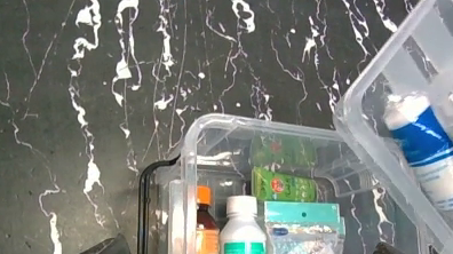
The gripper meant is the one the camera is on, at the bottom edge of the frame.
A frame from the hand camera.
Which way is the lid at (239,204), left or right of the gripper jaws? Left.
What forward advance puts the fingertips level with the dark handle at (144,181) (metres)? 0.154 metres.
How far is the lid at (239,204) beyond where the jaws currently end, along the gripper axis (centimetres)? 17.7 centimetres.
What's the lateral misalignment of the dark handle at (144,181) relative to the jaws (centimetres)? Left by 8.5 centimetres.
